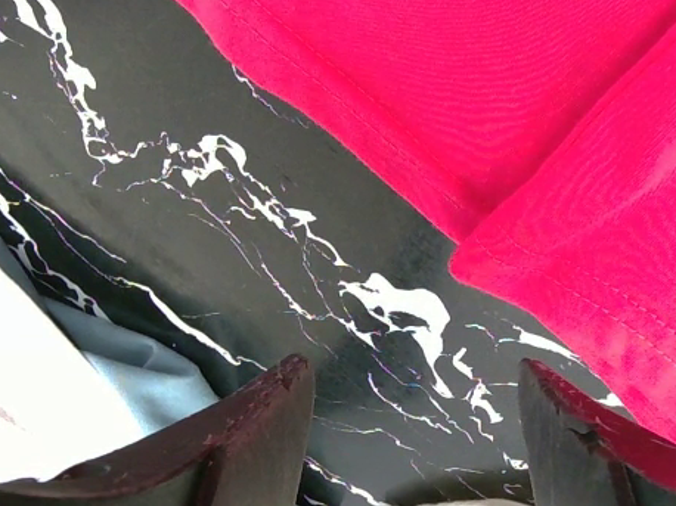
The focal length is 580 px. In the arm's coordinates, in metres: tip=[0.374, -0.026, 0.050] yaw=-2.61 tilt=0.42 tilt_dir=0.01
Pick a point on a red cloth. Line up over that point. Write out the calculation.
Red cloth: at (642, 127)
Going straight down, the gripper lands at: (464, 285)
Offset right in the picture ≈ 0.040 m
Offset up in the picture ≈ 0.061 m
Picture right, in the arm's axes = (cos(yaw), sin(yaw)) = (cos(-2.61), sin(-2.61)) = (-0.862, -0.507)
Picture up, in the arm's axes = (-sin(yaw), cos(yaw)) = (0.507, -0.862)
Move = offset right × picture right + offset up × picture up = 0.040 × (-0.862, -0.507) + 0.061 × (0.507, -0.862) = (-0.004, -0.073) m
New position = tip + move = (0.374, -0.026) + (-0.004, -0.073) = (0.370, -0.099) m
Length of the move = √((-0.004)² + (-0.073)²) = 0.073 m
Lined up before the move (within 0.02 m)? 0.073 ≥ 0.02, so no
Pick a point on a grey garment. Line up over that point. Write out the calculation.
Grey garment: at (160, 385)
Going straight down, the gripper lands at: (464, 285)
Offset right in the picture ≈ -0.129 m
Offset up in the picture ≈ -0.080 m
Picture right, in the arm's axes = (cos(yaw), sin(yaw)) = (cos(-2.61), sin(-2.61)) = (-0.862, -0.507)
Picture up, in the arm's axes = (-sin(yaw), cos(yaw)) = (0.507, -0.862)
Move = offset right × picture right + offset up × picture up = -0.129 × (-0.862, -0.507) + (-0.080) × (0.507, -0.862) = (0.071, 0.134) m
New position = tip + move = (0.374, -0.026) + (0.071, 0.134) = (0.445, 0.108) m
Length of the move = √(0.071² + 0.134²) = 0.152 m
Lined up before the move (within 0.02 m)? 0.152 ≥ 0.02, so no
